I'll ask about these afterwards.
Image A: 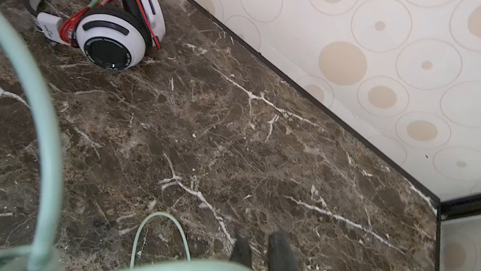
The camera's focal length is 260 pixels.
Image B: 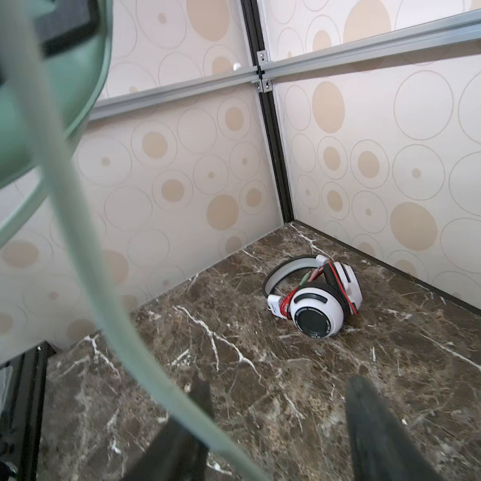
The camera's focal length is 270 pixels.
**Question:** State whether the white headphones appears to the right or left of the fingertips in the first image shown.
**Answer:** Left

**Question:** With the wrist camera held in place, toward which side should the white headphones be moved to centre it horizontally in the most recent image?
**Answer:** Left

